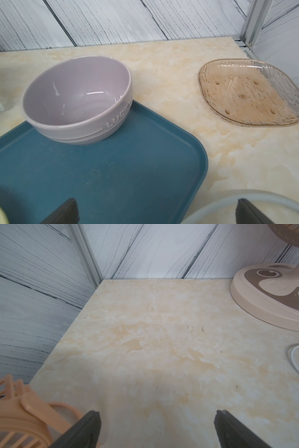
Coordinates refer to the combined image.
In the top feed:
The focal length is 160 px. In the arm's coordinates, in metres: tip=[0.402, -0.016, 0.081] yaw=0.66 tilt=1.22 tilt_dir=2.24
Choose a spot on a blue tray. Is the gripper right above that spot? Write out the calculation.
Blue tray: at (104, 168)
Where the gripper would land: (160, 221)
Gap right in the image ~ -0.060 m
Gap up in the image ~ 0.044 m
Image right, in the arm's axes = (cos(yaw), sin(yaw)) = (cos(0.66), sin(0.66)) = (0.790, 0.613)
Image up, in the arm's axes = (-sin(yaw), cos(yaw)) = (-0.613, 0.790)
Move = gap right * image right + gap up * image up = -0.060 * (0.790, 0.613) + 0.044 * (-0.613, 0.790) = (-0.074, -0.002) m
New position = tip + move = (0.402, -0.016) + (-0.074, -0.002) = (0.328, -0.018) m
Length of the move = sqrt((-0.074)**2 + (-0.002)**2) = 0.074 m
Lined up (within 0.02 m)? 0.074 >= 0.02, so no
